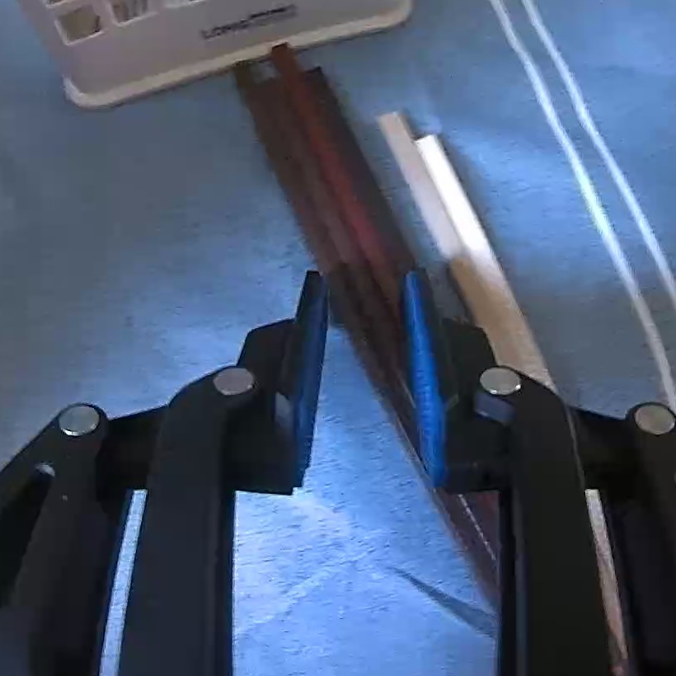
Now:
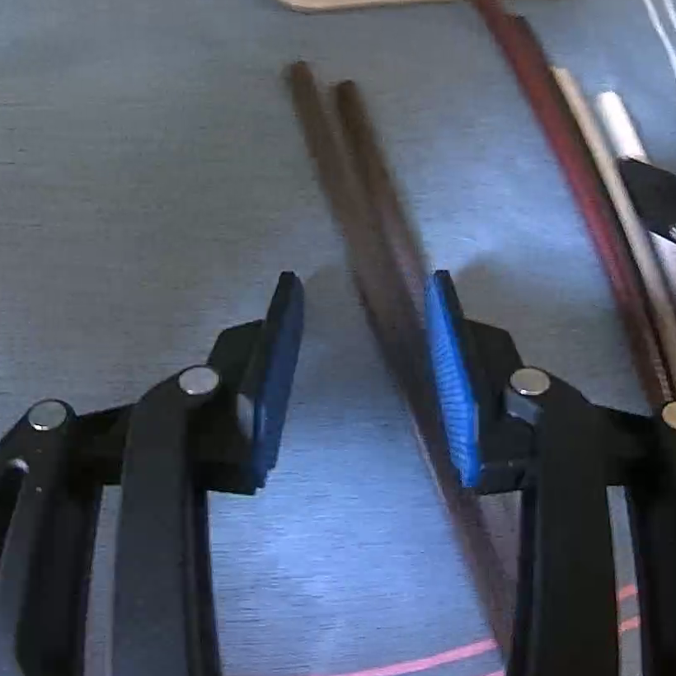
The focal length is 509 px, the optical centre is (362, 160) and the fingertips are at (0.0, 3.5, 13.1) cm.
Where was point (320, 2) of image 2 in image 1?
[109, 97]
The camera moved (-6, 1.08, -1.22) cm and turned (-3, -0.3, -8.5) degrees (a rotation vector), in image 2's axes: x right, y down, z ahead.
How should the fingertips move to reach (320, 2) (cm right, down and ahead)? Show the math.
Match in image 1: (109, 97)
Lens distortion: too large to triangulate
Depth ≈ 15.3 cm
Right of the camera ≈ -1.3 cm
Down from the camera ≈ -4.9 cm
Offset = (right, down, depth) − fingertips = (-1.3, -4.9, 15.3) − (0.0, 3.5, 13.1) = (-1.3, -8.4, 2.2) cm
Is that point where the fingertips would close? no
